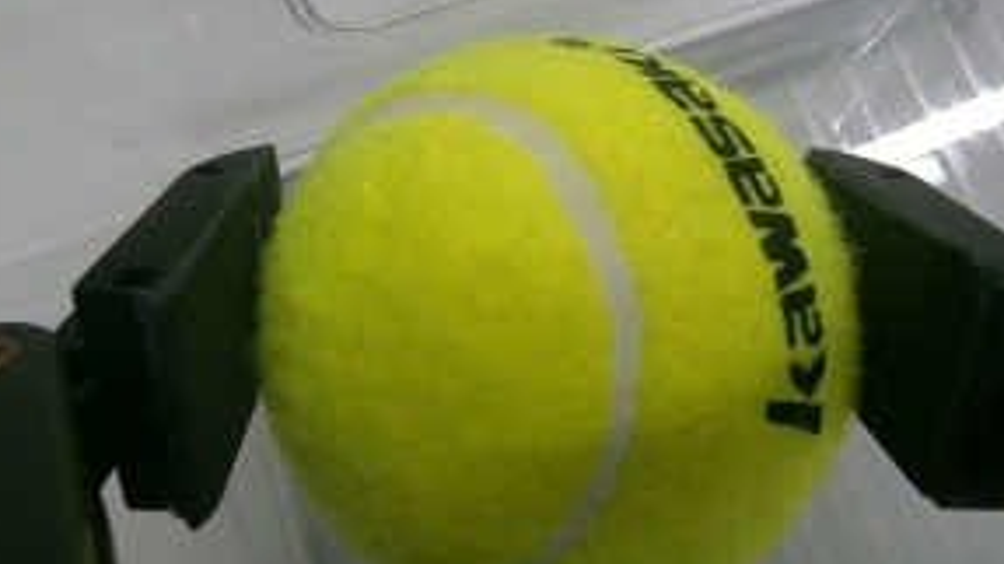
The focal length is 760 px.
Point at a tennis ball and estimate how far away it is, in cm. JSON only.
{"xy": [557, 348], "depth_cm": 7.3}
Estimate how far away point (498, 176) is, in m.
0.076
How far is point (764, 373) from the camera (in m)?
0.077
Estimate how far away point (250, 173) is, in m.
0.099
